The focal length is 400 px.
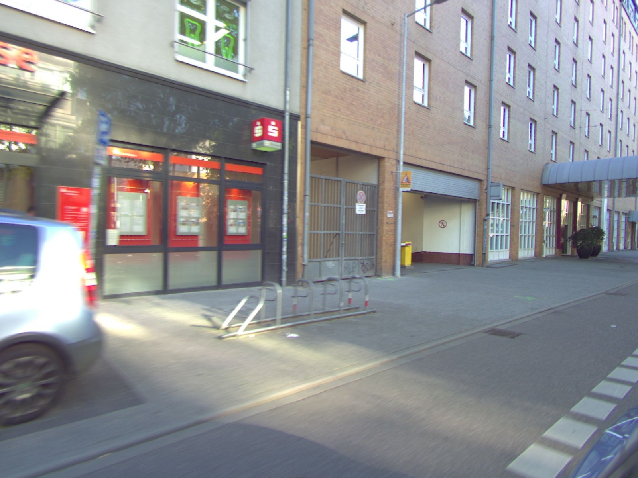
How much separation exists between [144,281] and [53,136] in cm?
306

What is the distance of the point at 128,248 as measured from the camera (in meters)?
7.66

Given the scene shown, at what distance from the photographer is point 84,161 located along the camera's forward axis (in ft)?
22.8

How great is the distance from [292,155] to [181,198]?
10.5 feet

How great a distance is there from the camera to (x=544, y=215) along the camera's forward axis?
24191mm

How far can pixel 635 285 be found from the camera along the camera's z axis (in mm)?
13323

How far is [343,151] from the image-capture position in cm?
1447

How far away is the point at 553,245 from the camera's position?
26.2 metres

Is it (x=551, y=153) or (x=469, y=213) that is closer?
(x=469, y=213)

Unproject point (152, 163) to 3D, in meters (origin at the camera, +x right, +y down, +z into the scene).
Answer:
(-3.88, -1.70, 9.03)

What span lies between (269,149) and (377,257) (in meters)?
5.61

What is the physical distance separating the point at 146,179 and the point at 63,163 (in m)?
1.68

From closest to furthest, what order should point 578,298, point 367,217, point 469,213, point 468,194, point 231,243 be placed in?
point 231,243
point 578,298
point 367,217
point 468,194
point 469,213

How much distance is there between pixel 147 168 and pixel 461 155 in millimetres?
12793

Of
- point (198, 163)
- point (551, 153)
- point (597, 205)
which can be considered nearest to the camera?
point (198, 163)

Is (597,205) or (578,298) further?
(597,205)

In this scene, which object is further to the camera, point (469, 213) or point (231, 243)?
point (469, 213)

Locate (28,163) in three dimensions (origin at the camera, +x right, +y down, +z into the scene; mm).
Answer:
(-4910, -1218, 6440)

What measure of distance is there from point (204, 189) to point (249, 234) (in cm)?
182

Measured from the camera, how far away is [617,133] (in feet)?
122

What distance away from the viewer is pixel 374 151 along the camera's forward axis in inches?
505

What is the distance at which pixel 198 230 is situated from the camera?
29.5 feet

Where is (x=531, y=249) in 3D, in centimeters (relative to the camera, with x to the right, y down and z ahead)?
(1228, 59, 2360)
